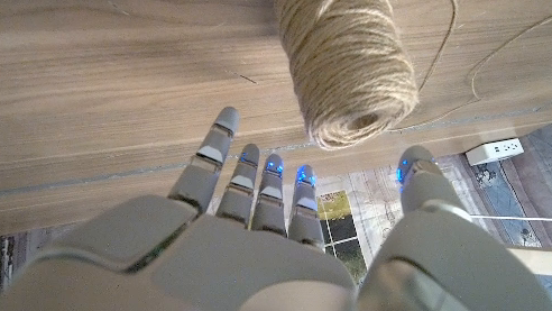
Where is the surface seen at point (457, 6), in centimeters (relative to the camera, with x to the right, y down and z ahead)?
(16.2, -12.2, 21.8)

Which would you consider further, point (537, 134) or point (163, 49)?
point (537, 134)

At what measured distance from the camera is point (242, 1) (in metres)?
0.186

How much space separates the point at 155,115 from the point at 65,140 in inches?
4.30

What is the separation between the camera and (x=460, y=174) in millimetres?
755

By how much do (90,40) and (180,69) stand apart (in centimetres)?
6.2

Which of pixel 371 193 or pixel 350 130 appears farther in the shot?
pixel 371 193

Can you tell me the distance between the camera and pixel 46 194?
433mm

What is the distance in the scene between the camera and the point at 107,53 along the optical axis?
207 millimetres

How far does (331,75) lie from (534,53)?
37.1cm

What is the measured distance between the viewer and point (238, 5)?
0.187 metres

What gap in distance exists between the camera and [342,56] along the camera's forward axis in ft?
0.411

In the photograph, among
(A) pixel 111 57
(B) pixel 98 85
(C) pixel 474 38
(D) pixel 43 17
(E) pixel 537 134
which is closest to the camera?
(D) pixel 43 17

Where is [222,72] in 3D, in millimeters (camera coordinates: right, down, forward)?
(-49, -72, 246)

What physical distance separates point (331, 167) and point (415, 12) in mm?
433

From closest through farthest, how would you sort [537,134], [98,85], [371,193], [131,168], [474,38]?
[98,85] → [474,38] → [131,168] → [371,193] → [537,134]

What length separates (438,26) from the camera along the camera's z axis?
0.778 feet

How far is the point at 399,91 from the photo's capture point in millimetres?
124

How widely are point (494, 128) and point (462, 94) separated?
1.090 ft

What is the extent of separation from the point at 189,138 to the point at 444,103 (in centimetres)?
40.5

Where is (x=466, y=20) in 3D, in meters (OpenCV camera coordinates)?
(0.185, -0.120, 0.236)

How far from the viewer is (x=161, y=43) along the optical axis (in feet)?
0.678
